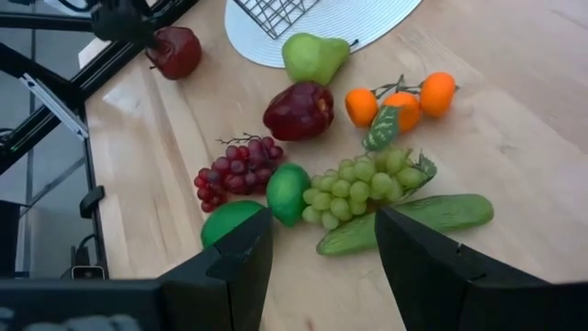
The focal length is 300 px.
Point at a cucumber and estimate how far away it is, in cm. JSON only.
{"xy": [450, 212], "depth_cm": 25.1}
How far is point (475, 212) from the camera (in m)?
0.25
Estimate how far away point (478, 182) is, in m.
0.28
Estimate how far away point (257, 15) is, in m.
0.50
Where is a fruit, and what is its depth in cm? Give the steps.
Position in the image: (299, 114)
Endpoints: (269, 128), (331, 97)
Size in pixels = sqrt((331 - 269)^2 + (128 - 97)^2) = 69 px
True size: about 8.1 cm
Depth = focal length * true size / size in pixels = 300 * 8.1 / 69 = 35.2 cm
